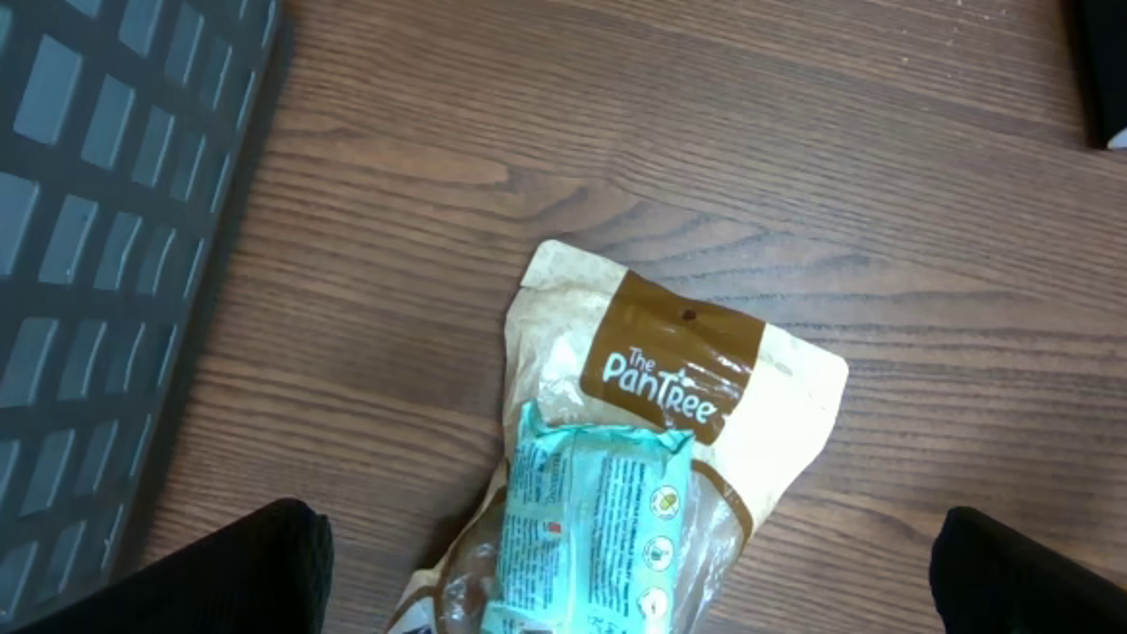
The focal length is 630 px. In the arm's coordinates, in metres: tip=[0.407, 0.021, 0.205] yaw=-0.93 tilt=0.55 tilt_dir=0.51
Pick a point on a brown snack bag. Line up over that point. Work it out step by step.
Brown snack bag: pixel (633, 354)
Where the gripper would land: (587, 436)
Offset right in the image ~ 0.020 m
Offset up in the image ~ 0.033 m
Image right, in the arm's axes = (cos(yaw), sin(yaw)) = (cos(-0.93), sin(-0.93)) = (0.598, -0.802)
Image up, in the arm's axes = (-sin(yaw), cos(yaw)) = (0.802, 0.598)
Move = offset right * image right + offset up * image up = 0.020 * (0.598, -0.802) + 0.033 * (0.802, 0.598) = (0.038, 0.004) m
New position = tip + move = (0.407, 0.021) + (0.038, 0.004) = (0.445, 0.025) m
Distance to move = sqrt(0.038**2 + 0.004**2) = 0.038 m
Lined up already (within 0.02 m)? 0.038 >= 0.02, so no
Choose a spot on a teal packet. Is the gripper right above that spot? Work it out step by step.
Teal packet: pixel (582, 602)
Where the gripper would land: (587, 436)
Offset right in the image ~ -0.001 m
Offset up in the image ~ -0.065 m
Image right, in the arm's axes = (cos(yaw), sin(yaw)) = (cos(-0.93), sin(-0.93)) = (0.598, -0.802)
Image up, in the arm's axes = (-sin(yaw), cos(yaw)) = (0.802, 0.598)
Move = offset right * image right + offset up * image up = -0.001 * (0.598, -0.802) + (-0.065) * (0.802, 0.598) = (-0.053, -0.038) m
New position = tip + move = (0.407, 0.021) + (-0.053, -0.038) = (0.354, -0.017) m
Distance to move = sqrt((-0.053)**2 + (-0.038)**2) = 0.065 m
Lined up (within 0.02 m)? 0.065 >= 0.02, so no
